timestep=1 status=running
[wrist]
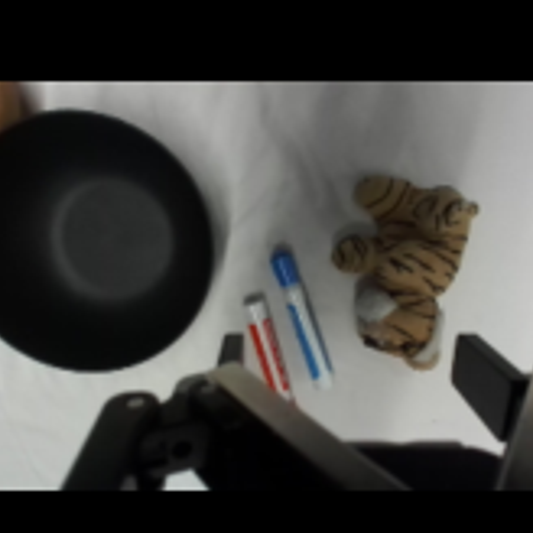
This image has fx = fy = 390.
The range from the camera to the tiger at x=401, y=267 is 10 inches.
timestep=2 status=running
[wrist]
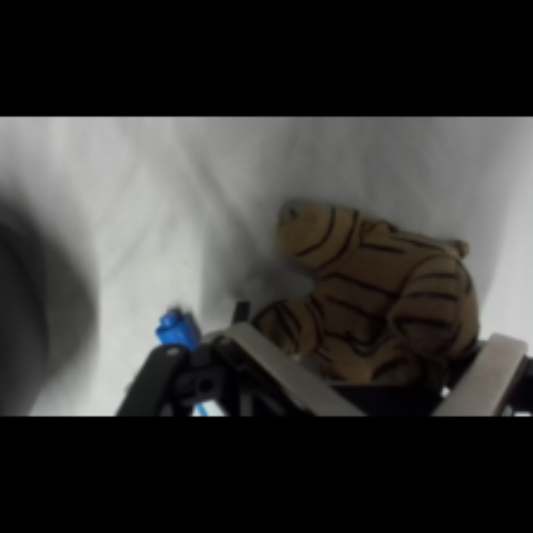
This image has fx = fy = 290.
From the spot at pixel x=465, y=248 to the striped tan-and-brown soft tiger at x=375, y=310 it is 3 inches.
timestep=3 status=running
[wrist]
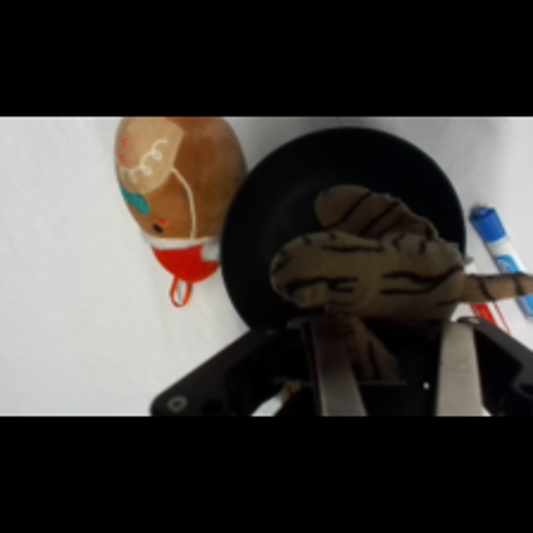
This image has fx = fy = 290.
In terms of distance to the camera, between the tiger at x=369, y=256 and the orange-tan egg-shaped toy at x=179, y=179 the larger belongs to the orange-tan egg-shaped toy.
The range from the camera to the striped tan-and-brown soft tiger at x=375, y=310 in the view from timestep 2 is 5 inches.
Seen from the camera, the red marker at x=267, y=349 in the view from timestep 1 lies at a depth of 13 inches.
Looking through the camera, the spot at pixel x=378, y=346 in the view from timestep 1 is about 12 inches away.
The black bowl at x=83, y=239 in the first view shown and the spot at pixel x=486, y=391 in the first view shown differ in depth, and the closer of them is the spot at pixel x=486, y=391 in the first view shown.
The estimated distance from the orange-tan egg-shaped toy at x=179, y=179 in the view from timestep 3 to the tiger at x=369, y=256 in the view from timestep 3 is 5 inches.
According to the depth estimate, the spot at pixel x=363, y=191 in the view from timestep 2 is 6 inches from the camera.
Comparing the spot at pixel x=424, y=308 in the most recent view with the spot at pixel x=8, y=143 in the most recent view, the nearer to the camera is the spot at pixel x=424, y=308 in the most recent view.
